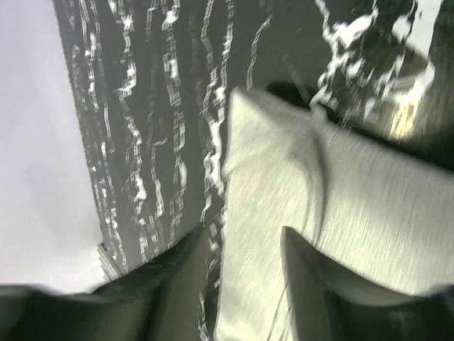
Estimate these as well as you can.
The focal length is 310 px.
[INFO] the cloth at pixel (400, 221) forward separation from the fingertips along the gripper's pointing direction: 0.6 cm
